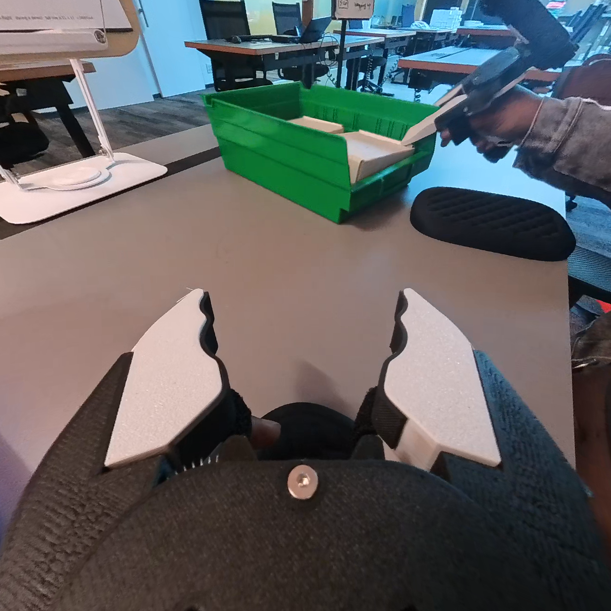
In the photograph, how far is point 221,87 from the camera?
2.511 m

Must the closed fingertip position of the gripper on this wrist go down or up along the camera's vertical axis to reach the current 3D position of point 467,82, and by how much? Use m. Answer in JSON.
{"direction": "up", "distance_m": 0.290}

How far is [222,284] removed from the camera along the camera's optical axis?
259 millimetres

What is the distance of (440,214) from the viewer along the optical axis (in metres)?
0.319

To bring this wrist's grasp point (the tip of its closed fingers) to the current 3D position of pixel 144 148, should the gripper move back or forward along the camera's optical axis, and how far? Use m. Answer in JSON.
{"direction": "forward", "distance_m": 0.377}

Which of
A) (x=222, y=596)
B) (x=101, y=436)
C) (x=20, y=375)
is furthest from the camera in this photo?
(x=20, y=375)

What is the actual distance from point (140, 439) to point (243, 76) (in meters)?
3.107

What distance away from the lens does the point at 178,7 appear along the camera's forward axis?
3.754 m

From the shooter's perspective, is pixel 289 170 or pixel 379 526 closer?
pixel 379 526

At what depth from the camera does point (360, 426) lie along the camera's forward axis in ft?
0.538

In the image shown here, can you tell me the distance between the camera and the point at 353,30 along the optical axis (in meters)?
3.795

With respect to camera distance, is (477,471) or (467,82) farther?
(467,82)

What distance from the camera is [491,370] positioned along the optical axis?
0.255 feet

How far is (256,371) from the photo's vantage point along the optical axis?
0.195m

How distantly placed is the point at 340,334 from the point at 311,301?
0.046 meters

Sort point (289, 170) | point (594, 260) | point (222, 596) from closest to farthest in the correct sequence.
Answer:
point (222, 596)
point (289, 170)
point (594, 260)

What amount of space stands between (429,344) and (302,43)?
3110 mm

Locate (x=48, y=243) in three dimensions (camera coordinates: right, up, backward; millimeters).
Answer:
(-300, 72, -299)

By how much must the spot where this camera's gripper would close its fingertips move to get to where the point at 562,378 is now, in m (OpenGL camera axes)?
(0.196, -0.065, -0.051)

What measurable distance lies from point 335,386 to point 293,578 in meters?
0.152

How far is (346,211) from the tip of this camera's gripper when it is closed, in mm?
226

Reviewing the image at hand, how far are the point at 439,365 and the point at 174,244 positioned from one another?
310mm

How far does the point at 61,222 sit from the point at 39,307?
0.161m

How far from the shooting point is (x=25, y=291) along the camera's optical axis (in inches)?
9.71

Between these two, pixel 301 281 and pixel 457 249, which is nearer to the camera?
pixel 301 281

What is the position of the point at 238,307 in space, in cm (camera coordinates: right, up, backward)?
(-6.2, -0.2, -23.8)

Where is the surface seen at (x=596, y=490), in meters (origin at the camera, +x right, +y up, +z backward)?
(0.201, -0.127, -0.177)
